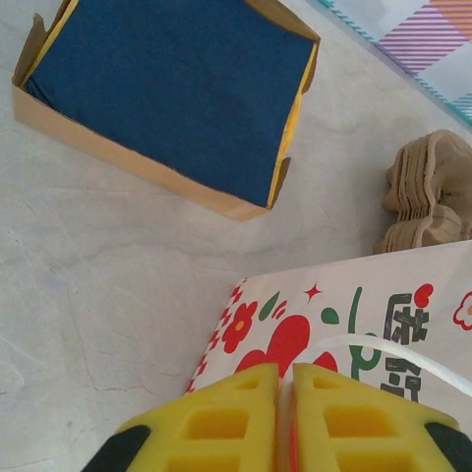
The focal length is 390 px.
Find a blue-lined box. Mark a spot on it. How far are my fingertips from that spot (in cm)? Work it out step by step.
Where the fingertips would meet: at (284, 383), depth ≈ 9.3 cm
Blue-lined box: at (170, 88), depth ≈ 32.6 cm
Ahead = object depth − fingertip depth = 32.6 − 9.3 = 23.3 cm
Right of the fingertips ≈ -9.5 cm
Down from the fingertips ≈ -16.1 cm
Total distance = √(ahead² + right² + down²) = √(23.3² + (-9.5)² + (-16.1)²) = 29.9 cm
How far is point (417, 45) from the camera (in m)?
0.552
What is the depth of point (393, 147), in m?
0.530
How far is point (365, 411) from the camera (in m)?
0.070
